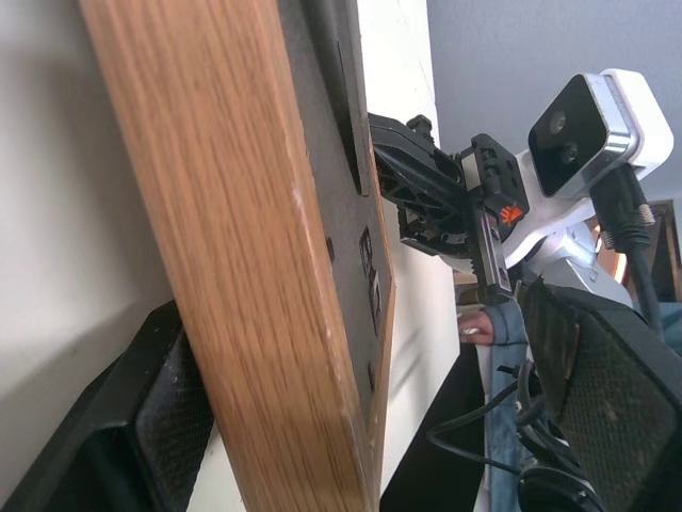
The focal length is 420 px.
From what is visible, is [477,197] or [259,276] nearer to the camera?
[259,276]

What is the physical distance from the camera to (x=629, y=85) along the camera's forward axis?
0.530 feet

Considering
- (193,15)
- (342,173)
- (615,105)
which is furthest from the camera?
(615,105)

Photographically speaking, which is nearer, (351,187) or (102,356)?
(102,356)

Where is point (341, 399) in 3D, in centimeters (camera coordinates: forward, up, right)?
(6.6, -2.2, 0.0)

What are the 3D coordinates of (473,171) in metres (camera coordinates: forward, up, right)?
(0.191, 0.039, 0.060)

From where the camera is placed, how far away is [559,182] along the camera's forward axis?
17.8 centimetres

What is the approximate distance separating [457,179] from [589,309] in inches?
5.09

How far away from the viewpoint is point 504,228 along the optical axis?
0.201 meters

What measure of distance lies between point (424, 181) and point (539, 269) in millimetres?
114

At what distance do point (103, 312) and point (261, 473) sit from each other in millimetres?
40

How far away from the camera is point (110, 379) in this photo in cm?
6.3

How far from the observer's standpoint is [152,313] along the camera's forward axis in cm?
7.5

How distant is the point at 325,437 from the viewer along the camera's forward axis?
6.8 cm

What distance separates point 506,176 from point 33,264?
180 millimetres

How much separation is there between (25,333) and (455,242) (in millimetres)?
192

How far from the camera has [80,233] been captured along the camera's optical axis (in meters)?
0.073

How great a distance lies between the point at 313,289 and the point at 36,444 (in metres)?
0.050

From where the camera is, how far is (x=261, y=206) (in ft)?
0.196

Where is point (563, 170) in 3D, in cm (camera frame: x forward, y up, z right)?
(17.5, 3.7, 9.3)

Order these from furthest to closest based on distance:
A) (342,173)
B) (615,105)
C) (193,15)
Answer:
(615,105) → (342,173) → (193,15)

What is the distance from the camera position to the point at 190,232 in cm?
6.1
